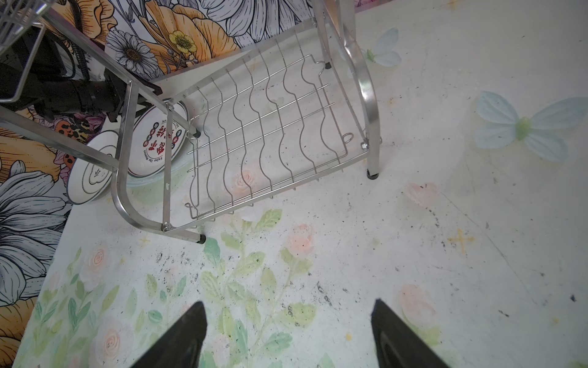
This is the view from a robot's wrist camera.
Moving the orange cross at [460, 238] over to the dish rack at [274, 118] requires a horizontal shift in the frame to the left.
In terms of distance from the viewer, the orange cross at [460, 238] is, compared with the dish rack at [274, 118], closer.
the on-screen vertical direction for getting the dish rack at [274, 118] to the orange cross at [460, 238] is down
